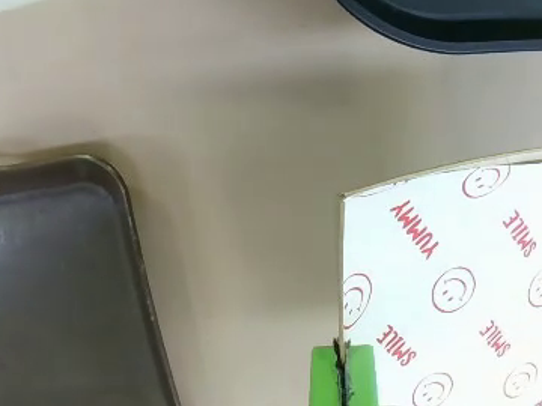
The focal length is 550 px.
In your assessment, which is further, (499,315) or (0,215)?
(0,215)

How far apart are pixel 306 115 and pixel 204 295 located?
5.40 inches

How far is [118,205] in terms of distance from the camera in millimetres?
346

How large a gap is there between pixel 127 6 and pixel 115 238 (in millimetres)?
149

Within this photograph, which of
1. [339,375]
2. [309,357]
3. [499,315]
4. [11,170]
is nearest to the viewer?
[339,375]

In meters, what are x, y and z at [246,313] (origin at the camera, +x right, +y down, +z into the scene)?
(-0.018, 0.075, 0.364)

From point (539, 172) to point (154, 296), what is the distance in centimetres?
27.8

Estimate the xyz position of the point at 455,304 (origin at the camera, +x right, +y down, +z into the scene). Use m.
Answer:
(0.052, 0.029, 0.148)

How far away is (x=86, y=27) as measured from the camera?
32.7 centimetres

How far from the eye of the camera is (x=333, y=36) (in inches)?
12.79

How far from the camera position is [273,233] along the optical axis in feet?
1.154

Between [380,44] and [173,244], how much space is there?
0.184 m

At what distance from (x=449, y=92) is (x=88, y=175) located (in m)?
0.236

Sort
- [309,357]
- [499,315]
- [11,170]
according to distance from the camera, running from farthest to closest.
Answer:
1. [309,357]
2. [11,170]
3. [499,315]

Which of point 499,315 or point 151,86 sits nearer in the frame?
point 499,315

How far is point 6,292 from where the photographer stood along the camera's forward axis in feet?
1.190

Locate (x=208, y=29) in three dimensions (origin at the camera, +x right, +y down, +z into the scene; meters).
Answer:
(-0.040, -0.107, 0.326)

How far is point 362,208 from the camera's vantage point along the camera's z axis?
139 mm

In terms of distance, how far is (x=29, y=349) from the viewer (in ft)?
1.220

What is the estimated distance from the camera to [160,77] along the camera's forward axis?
13.09 inches

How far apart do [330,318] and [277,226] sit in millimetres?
74

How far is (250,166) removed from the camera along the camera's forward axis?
1.125 feet

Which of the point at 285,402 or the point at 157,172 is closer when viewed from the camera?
the point at 157,172
